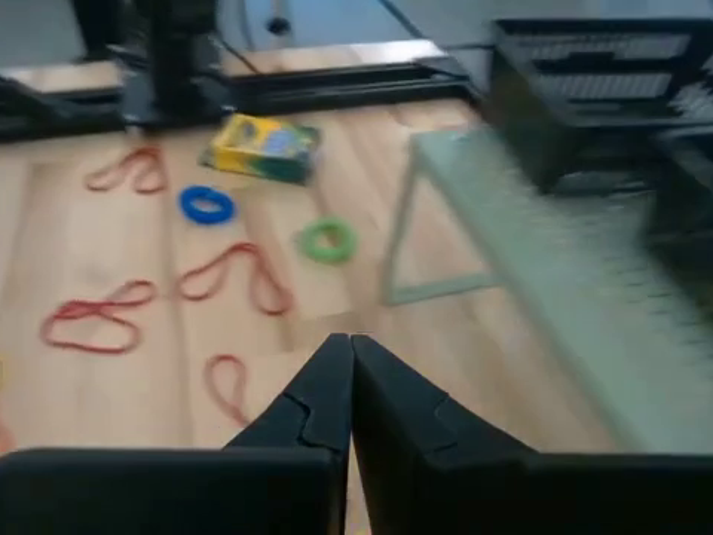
* **nearest to cam (the point at 122,164|the point at 493,214):** point at 493,214
* **the point at 361,401 depth estimate (meters):** 0.087
* **the point at 361,401 / the point at 119,399 distance (meters):** 0.285
* **distance camera to the point at 386,495 (meters):** 0.074
* **camera range to the point at 119,399 (meters):** 0.312
* **range to the point at 666,245 (meters):** 0.220
* **viewer distance to the point at 326,162 (meters):** 0.526
